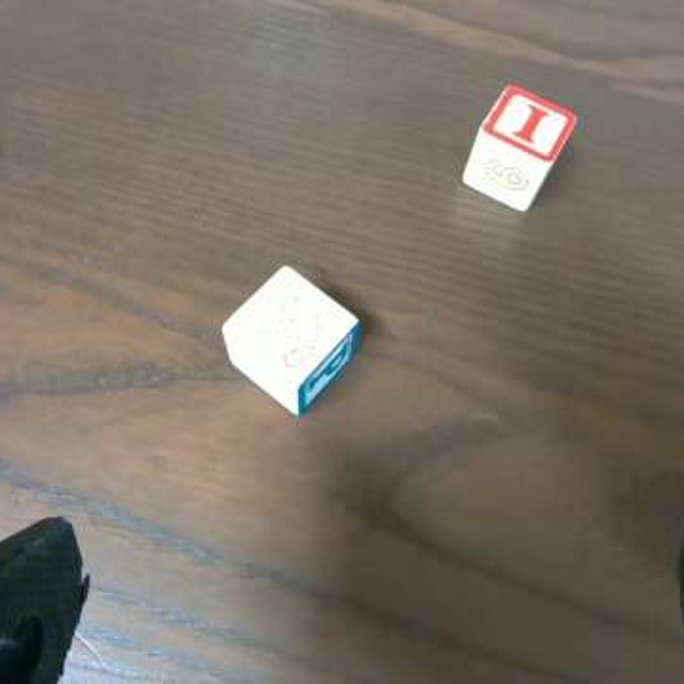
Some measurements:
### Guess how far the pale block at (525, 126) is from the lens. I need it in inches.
9.1

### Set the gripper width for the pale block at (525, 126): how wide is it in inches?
1.2

